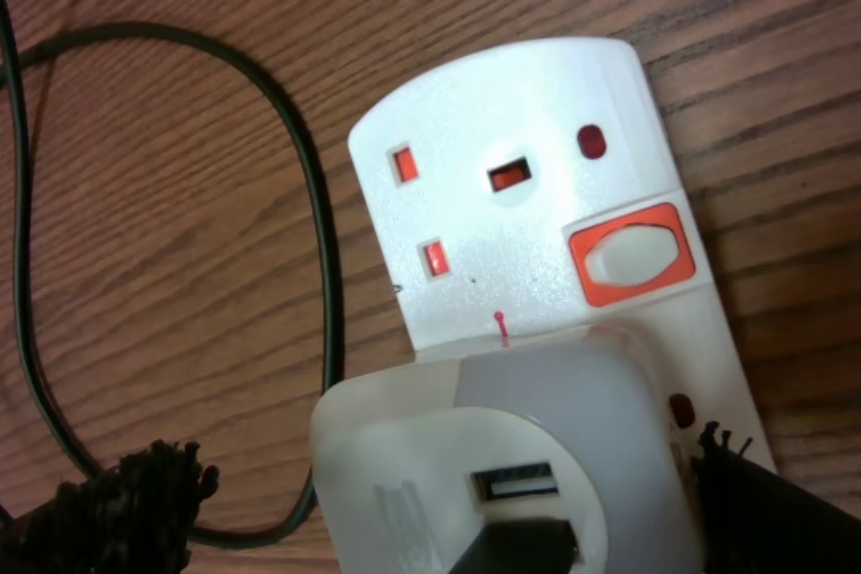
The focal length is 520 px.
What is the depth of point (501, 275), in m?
0.11
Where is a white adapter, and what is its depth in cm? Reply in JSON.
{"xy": [542, 249], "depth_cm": 10.5}
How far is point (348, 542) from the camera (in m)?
0.09
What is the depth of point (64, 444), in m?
0.23
